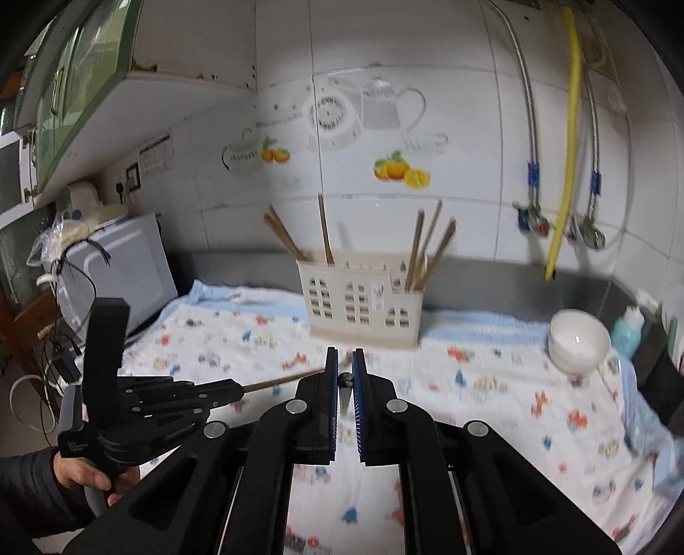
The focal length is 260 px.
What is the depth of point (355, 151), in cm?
42.5
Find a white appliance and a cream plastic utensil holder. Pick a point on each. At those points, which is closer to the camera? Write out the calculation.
White appliance: at (136, 274), depth ≈ 49.2 cm
Cream plastic utensil holder: at (357, 301), depth ≈ 39.7 cm
Compare the depths: 39.7 < 49.2
Closer to the camera: cream plastic utensil holder
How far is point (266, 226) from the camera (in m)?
0.547
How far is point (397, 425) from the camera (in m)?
0.071
